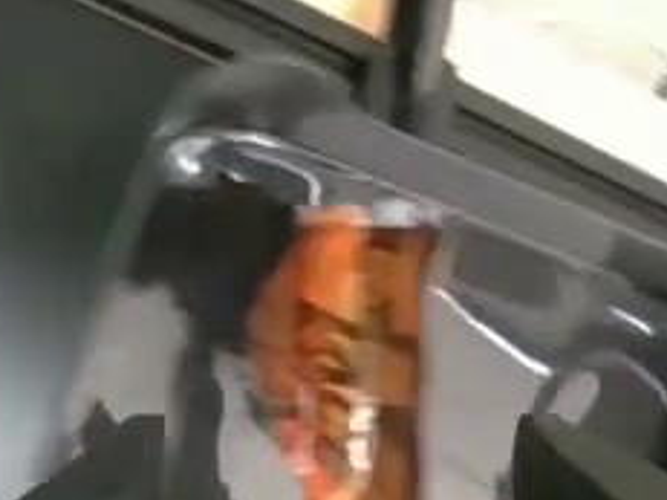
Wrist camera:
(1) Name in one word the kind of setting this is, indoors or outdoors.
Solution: Indoors
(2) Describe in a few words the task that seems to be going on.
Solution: Handling an orange packet
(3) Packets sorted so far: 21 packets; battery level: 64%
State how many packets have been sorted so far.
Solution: 21 packets
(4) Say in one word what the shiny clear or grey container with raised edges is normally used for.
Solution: Holding
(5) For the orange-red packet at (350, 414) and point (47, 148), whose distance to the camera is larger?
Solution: Comparing point (47, 148) and the orange-red packet at (350, 414), the more distant object is point (47, 148).
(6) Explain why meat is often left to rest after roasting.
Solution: Resting lets the juices settle back through the meat so it stays moist when cut.
